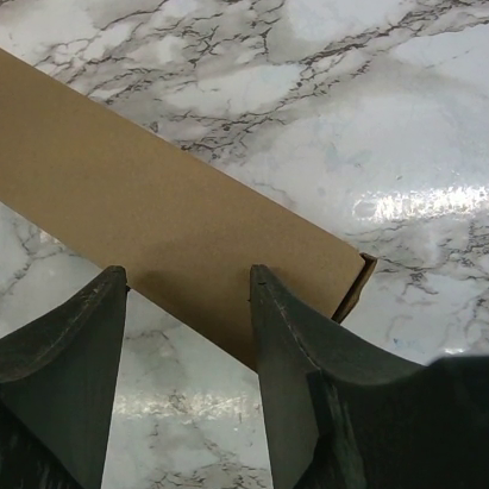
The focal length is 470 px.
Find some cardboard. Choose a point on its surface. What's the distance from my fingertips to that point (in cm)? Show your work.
Where the fingertips would meet: at (186, 278), depth ~ 14.9 cm
Cardboard: at (111, 189), depth ~ 16.6 cm
Forward = object depth - fingertip depth = 16.6 - 14.9 = 1.7 cm
Right of the fingertips ~ -2.7 cm
Down from the fingertips ~ -2.9 cm
Total distance = sqrt(forward**2 + right**2 + down**2) = sqrt(1.7**2 + (-2.7)**2 + (-2.9)**2) = 4.3 cm
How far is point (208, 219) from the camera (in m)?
0.158
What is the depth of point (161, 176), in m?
0.164
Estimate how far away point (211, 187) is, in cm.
16.0
